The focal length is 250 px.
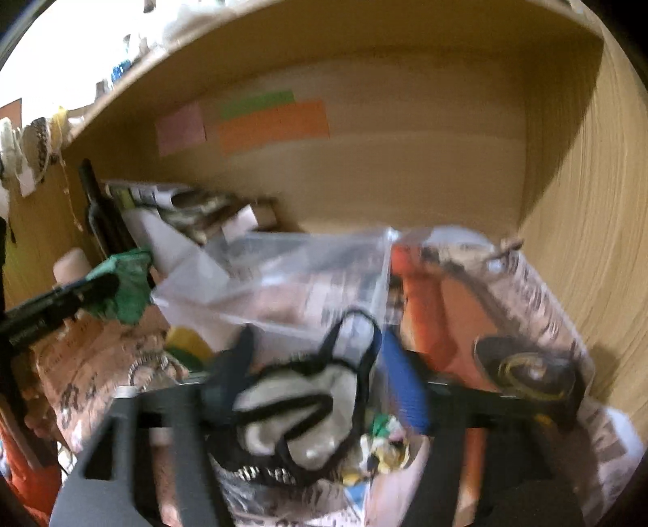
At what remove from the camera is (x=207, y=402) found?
64mm

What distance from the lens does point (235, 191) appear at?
45.0 cm

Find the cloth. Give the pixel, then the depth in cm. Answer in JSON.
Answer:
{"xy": [126, 288], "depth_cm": 17.1}

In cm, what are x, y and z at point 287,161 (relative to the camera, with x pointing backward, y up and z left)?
(-39.2, 17.9, 5.1)

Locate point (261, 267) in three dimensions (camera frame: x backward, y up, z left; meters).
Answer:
(-0.392, 0.001, 0.091)

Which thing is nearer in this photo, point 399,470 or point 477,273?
point 399,470

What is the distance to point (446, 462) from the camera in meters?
0.041

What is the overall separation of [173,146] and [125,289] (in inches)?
16.02

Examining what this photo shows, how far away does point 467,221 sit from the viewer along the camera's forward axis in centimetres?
35.3

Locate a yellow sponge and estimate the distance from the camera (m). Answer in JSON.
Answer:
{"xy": [186, 345], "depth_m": 0.203}

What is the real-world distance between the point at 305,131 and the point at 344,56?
0.465 feet

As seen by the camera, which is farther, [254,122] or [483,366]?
[254,122]

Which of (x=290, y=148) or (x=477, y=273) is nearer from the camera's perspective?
(x=477, y=273)

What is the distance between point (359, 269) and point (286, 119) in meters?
0.265

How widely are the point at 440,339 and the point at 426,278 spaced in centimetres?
12.0

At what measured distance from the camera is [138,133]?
421 millimetres

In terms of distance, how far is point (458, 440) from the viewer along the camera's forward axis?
4.6cm

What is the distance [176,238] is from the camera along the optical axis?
367 mm

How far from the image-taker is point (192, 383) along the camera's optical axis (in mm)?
68
